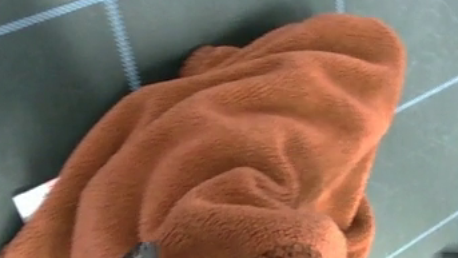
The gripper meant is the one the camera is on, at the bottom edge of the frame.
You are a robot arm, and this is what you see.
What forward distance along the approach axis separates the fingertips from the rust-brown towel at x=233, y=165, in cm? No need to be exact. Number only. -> 4
